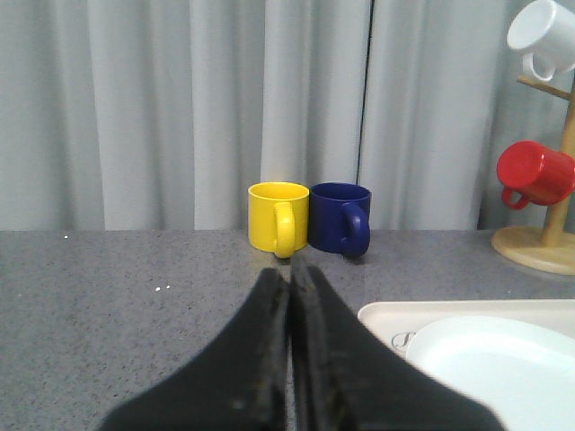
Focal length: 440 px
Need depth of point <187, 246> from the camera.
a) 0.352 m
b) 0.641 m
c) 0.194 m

b

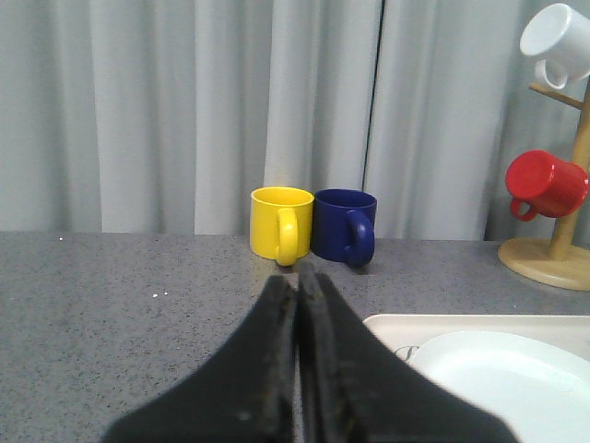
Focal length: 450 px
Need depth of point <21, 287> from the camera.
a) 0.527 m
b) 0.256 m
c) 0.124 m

a

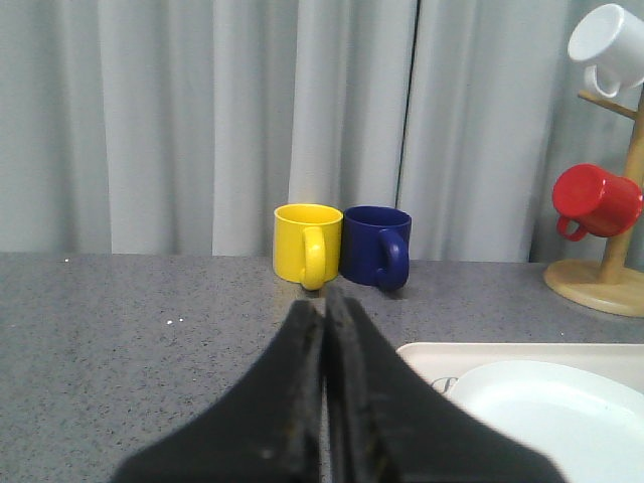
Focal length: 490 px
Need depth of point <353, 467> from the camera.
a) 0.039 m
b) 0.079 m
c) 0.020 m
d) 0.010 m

b

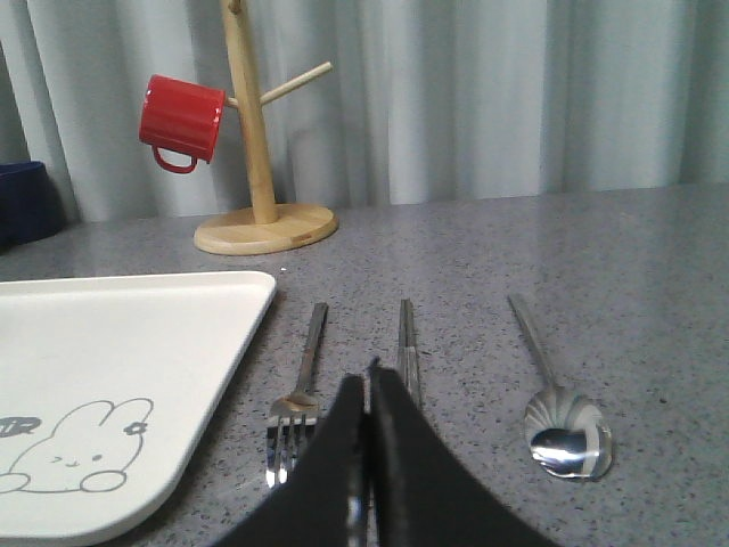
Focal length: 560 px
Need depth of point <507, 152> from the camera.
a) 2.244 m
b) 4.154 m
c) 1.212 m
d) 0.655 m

d

